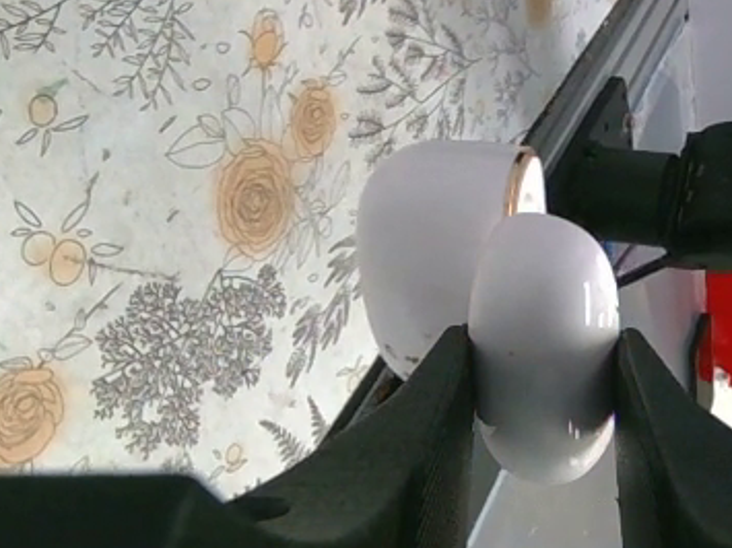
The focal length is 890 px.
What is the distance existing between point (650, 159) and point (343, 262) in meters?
0.257

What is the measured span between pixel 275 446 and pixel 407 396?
0.822 feet

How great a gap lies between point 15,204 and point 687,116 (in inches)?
27.68

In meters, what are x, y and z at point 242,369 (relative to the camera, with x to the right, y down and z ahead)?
(-0.041, 0.034, 0.334)

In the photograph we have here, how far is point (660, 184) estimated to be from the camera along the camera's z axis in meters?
0.526

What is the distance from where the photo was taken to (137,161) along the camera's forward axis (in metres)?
0.282

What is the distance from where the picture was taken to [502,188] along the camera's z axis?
0.477 feet

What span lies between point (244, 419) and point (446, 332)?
0.211 metres

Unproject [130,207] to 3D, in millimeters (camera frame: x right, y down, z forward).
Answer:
(-67, -20, 282)

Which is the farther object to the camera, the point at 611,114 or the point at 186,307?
the point at 611,114

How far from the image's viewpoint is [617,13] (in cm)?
66.1

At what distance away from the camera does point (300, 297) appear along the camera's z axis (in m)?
0.355

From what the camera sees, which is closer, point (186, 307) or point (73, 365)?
point (73, 365)

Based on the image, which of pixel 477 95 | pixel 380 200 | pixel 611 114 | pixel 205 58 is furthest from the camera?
pixel 611 114

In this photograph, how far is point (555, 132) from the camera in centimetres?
54.9

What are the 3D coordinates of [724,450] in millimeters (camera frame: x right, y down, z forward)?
(37, 18, 87)

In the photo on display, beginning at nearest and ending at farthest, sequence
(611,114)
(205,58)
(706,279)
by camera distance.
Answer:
(205,58) → (611,114) → (706,279)

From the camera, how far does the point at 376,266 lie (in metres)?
0.158

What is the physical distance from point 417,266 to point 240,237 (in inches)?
7.05

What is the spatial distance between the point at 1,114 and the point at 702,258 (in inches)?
15.42

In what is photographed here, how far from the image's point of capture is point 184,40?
29.1cm

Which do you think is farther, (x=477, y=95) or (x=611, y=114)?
(x=611, y=114)

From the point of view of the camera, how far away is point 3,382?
10.11 inches
